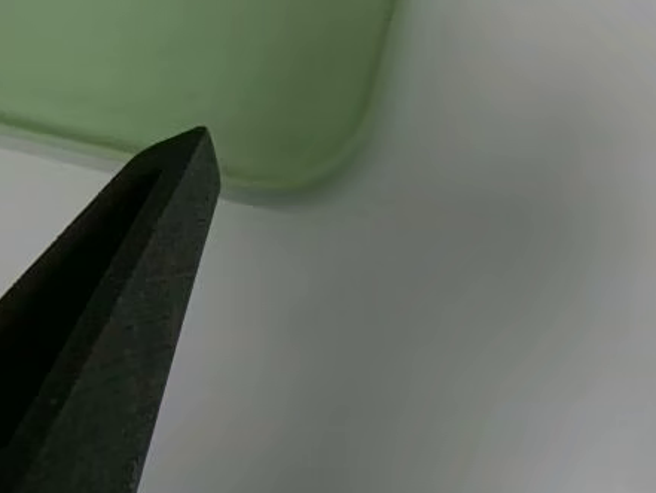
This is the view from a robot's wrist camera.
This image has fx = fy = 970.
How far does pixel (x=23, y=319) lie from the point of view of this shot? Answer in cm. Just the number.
9.1
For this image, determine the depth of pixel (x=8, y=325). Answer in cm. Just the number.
9.0
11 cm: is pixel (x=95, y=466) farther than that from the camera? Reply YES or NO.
NO.
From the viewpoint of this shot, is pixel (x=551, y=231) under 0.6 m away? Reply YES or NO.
YES.
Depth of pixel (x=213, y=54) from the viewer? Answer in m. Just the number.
0.314
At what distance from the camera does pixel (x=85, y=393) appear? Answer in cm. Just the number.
8.6
